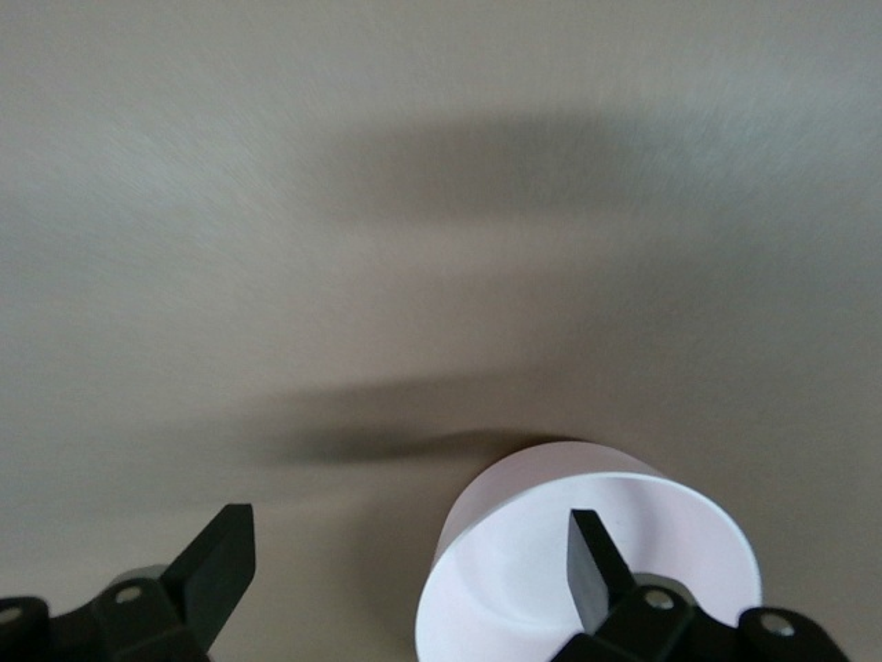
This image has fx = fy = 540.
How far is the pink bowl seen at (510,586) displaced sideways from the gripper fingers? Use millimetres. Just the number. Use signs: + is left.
-38

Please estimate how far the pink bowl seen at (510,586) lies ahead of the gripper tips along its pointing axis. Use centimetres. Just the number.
6.0

